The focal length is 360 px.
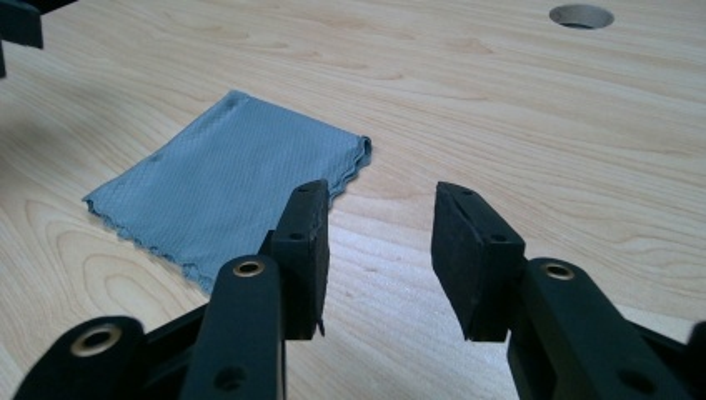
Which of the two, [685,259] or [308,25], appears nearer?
[685,259]

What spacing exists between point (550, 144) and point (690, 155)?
7.0 centimetres

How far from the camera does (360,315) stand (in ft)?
0.512

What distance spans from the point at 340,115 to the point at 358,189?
0.071 m

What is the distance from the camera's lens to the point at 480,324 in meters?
0.071

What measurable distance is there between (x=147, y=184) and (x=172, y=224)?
0.140ft

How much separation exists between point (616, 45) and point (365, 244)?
0.850 feet

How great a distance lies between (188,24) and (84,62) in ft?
0.348

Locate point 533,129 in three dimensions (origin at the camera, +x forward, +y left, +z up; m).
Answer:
(0.222, -0.112, 0.043)

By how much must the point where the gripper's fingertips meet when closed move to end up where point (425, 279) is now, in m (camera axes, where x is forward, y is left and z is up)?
(0.052, -0.024, -0.029)

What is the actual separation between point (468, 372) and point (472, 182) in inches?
3.93

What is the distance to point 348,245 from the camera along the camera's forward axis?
7.07 inches

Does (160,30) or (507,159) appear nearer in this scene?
(507,159)

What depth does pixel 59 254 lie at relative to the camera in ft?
0.638

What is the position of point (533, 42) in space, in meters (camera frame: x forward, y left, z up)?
(0.289, -0.146, 0.126)

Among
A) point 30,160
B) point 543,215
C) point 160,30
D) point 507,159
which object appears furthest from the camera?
point 160,30

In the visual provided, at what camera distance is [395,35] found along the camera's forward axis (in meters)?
0.317

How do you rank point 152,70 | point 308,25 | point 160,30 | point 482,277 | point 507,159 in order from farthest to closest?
point 160,30 > point 308,25 > point 152,70 > point 507,159 > point 482,277

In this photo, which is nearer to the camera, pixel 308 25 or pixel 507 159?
pixel 507 159

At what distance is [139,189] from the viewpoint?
0.218 metres

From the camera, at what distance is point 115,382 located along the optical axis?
49 millimetres

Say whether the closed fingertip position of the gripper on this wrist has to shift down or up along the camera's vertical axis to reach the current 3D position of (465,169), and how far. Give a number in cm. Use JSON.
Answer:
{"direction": "up", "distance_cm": 2.4}

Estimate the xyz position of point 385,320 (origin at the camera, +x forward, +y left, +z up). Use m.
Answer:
(0.153, -0.014, -0.051)

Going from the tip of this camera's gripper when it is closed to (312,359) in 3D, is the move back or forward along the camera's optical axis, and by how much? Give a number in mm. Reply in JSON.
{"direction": "forward", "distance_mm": 34}

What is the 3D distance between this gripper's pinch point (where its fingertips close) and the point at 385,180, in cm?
9.5

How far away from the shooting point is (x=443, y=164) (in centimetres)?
21.0

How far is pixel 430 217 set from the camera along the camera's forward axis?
0.609 feet
